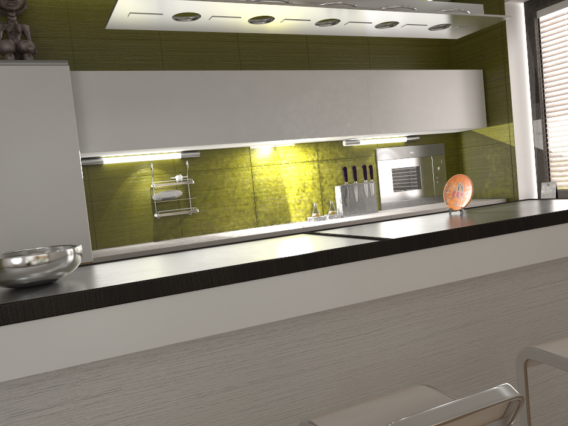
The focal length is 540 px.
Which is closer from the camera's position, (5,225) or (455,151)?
(5,225)

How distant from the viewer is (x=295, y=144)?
3746mm

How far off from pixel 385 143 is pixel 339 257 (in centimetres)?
247

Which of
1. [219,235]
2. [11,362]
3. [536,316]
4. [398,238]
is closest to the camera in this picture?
[11,362]

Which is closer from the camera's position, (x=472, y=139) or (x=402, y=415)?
(x=402, y=415)

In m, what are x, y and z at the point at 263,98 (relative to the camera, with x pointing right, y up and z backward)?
(-0.13, 0.70, -3.27)

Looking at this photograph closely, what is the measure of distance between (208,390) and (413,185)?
2819 millimetres

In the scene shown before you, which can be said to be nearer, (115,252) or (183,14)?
(115,252)

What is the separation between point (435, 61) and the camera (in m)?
4.29

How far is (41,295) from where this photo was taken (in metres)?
1.45

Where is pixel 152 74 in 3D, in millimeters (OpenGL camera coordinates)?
(-732, 774, -2977)

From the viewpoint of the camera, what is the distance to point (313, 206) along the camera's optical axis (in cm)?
381

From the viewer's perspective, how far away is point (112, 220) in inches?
126

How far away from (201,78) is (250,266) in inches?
70.2

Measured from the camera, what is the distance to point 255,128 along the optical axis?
3252 millimetres

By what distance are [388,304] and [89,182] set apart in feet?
6.38

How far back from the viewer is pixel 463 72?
13.0ft

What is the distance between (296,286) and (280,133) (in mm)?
1769

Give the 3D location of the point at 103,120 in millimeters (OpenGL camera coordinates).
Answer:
(-971, 496, -2864)

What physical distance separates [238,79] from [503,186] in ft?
7.11

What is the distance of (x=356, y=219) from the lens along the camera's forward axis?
11.5ft

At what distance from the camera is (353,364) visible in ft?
6.74

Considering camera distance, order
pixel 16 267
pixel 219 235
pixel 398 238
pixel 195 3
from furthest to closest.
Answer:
pixel 219 235
pixel 398 238
pixel 195 3
pixel 16 267
